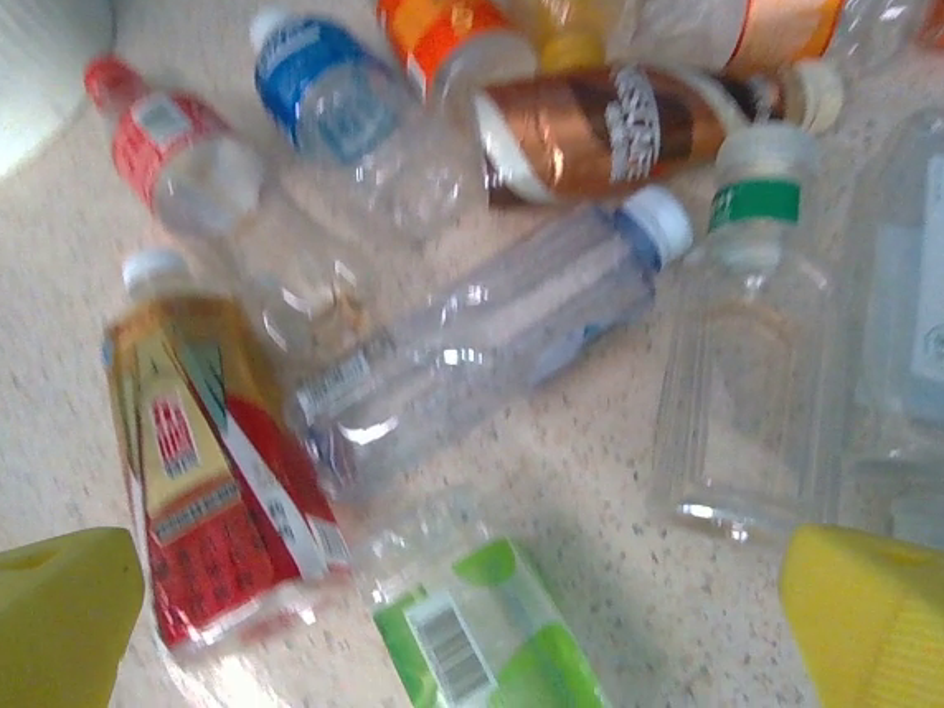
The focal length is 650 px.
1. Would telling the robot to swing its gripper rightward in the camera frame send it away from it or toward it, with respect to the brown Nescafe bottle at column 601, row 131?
Toward it
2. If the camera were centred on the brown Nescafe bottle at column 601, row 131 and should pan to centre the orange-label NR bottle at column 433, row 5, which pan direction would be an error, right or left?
Right
